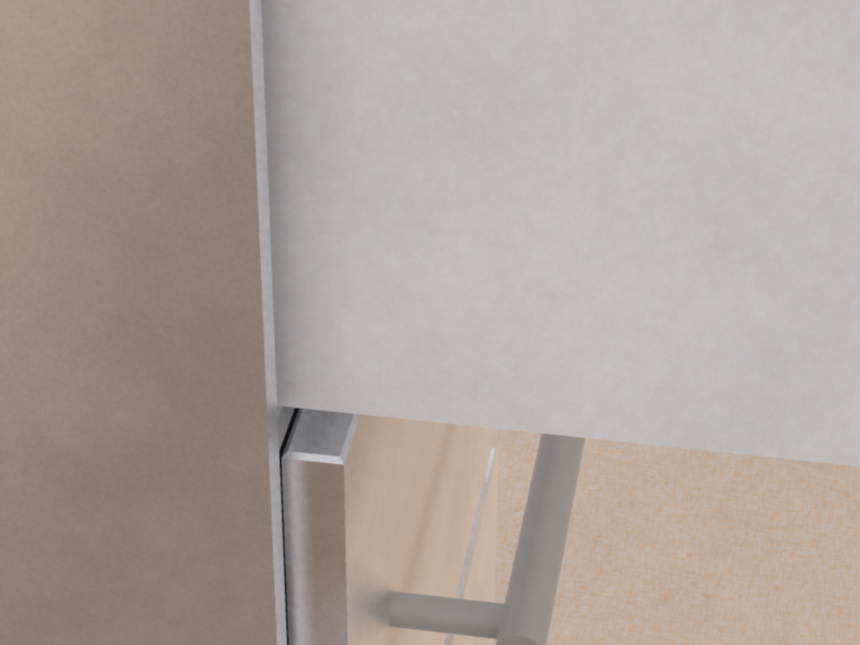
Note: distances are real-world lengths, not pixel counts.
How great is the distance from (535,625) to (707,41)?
0.570ft

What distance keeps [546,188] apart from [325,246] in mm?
42

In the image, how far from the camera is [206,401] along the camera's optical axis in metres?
0.425

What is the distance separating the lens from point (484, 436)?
68.0cm

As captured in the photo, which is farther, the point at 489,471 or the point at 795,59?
the point at 489,471

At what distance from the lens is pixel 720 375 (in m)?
0.420

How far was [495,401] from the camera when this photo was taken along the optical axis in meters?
0.431

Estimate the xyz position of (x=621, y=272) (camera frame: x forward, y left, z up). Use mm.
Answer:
(411, -33, 9)

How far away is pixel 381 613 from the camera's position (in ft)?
1.676

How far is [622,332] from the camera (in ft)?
1.372

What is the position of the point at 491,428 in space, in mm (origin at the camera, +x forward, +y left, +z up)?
(697, -18, -31)

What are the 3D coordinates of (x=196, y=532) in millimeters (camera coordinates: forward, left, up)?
(443, 44, -39)

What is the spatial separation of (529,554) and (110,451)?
131 millimetres

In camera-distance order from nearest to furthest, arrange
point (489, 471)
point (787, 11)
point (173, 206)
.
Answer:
1. point (787, 11)
2. point (173, 206)
3. point (489, 471)

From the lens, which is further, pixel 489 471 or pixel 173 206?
pixel 489 471

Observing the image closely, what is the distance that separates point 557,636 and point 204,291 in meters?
1.792

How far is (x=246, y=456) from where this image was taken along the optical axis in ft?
1.414

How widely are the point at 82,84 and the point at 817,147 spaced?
123 mm

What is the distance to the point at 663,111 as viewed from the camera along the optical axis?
39.2 cm

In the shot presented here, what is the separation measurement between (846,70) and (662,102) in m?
0.031

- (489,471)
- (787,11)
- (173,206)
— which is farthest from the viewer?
(489,471)

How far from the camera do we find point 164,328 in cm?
41.8

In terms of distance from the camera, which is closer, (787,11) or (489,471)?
(787,11)
